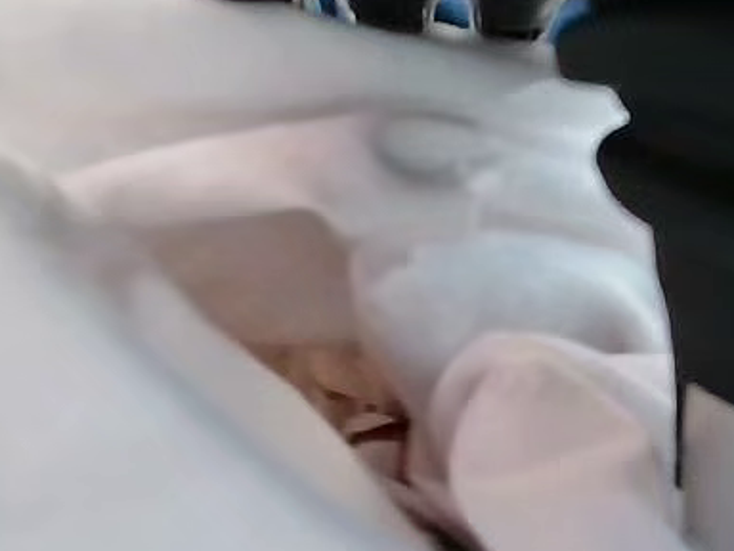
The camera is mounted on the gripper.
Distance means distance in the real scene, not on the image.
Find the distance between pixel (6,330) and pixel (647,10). 10 cm
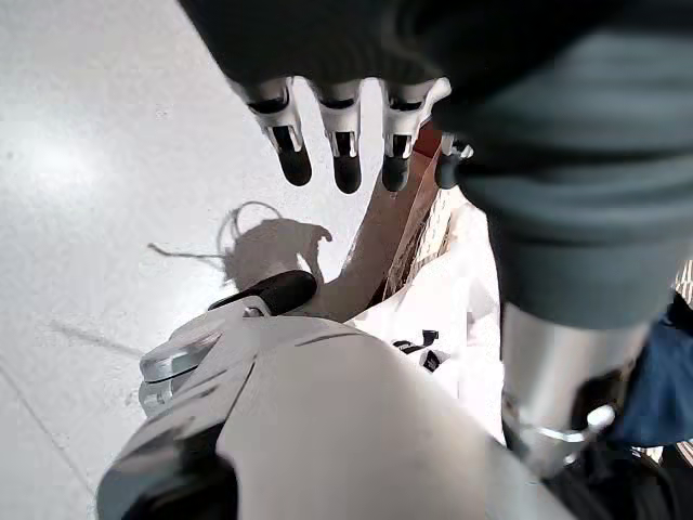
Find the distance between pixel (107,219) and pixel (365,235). 43 cm
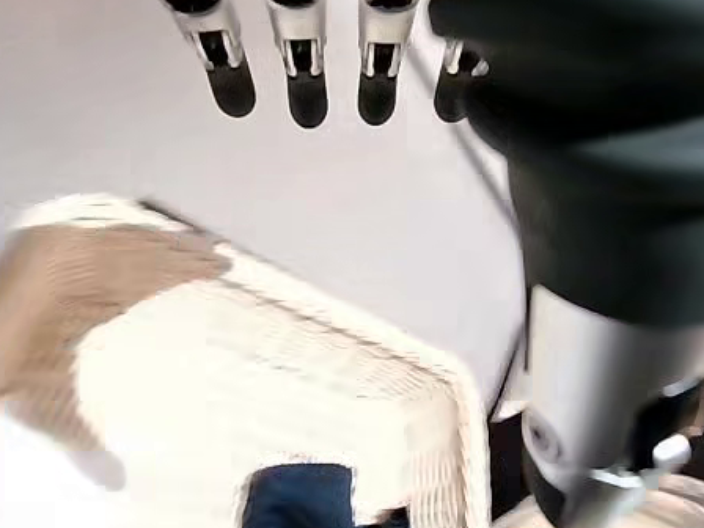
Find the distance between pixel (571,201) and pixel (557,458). 6 cm
